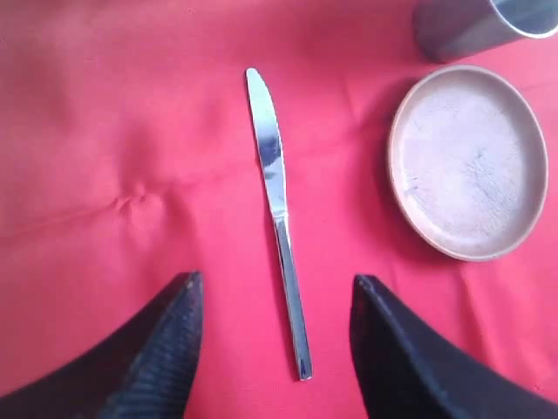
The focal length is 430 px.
Prompt: For the plate seen at (466, 161) and the knife seen at (277, 201), how much farther from the camera is the first, in mm? Just the number.
Response: 50

Prompt: For the surface at (364, 150) and the surface at (68, 374), how much farther from the camera is the first, in mm? Just the number.
Response: 248

Prompt: Roughly how far is the plate seen at (466, 161) from the cloth seen at (105, 131) in the actual scene, in mm? Just the number.
Response: 265

Prompt: Using depth, how far is the surface at (264, 24) from the knife seen at (277, 201), in mm? Just the number.
Response: 123

Prompt: How much is the distance from the surface at (68, 374) to the surface at (508, 74), in mm? Just the number.
Response: 398

Prompt: How far is the cloth seen at (105, 131) from me, looking through this camera, in mm? Just the number.
Response: 259

